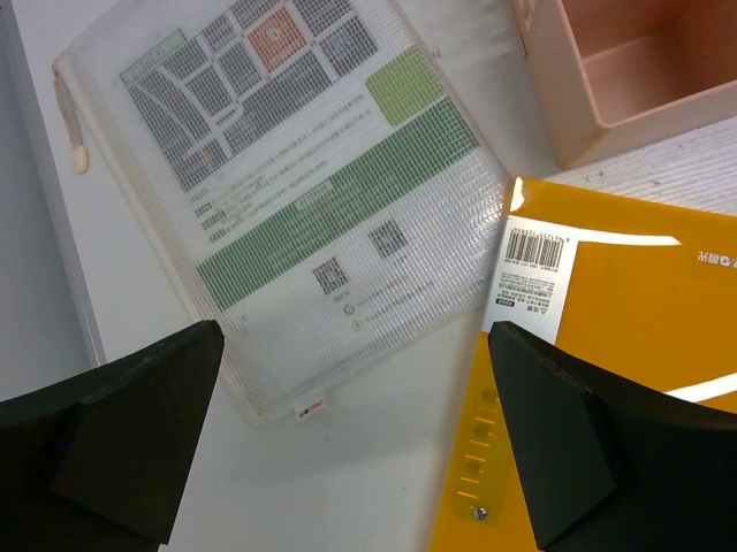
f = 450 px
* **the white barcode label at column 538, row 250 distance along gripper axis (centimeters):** 9.5
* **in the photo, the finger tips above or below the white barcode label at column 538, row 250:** below
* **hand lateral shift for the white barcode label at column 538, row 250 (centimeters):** right: 10.1
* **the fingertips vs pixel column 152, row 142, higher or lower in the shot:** lower
